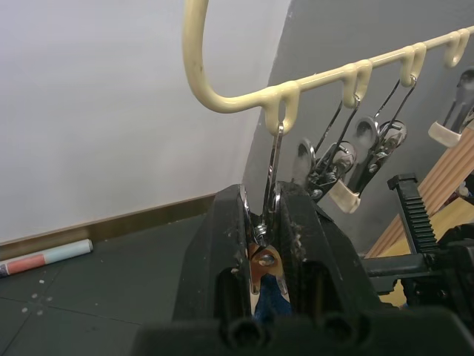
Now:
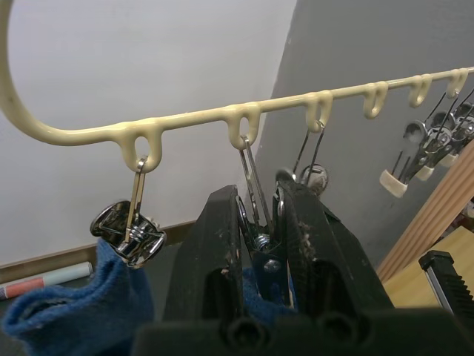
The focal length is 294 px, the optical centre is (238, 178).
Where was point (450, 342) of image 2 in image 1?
on the gripper
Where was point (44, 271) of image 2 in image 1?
[44, 248]
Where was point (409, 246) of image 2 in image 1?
hidden
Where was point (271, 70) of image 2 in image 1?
[271, 46]
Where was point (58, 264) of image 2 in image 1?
[58, 241]
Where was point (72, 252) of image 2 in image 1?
[72, 229]
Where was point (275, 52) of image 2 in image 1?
[276, 27]
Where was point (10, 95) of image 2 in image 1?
moved
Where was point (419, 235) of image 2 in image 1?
hidden
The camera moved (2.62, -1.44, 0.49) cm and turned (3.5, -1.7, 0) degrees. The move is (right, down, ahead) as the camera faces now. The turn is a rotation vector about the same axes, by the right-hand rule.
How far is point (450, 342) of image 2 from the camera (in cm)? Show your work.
In image 1: it moves with the camera, so can't triangulate
Estimated depth ≈ 4.5 cm
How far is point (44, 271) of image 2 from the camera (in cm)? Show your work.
In image 1: (44, 248)
Lens distortion: small
Corrected for the turn = (44, 248) rotated by (-3.5, 1.7, 0) degrees = (53, 266)
Disparity in x = 53 - 44 = 9 px, too small to triangulate
Estimated depth ≈ 89.9 cm
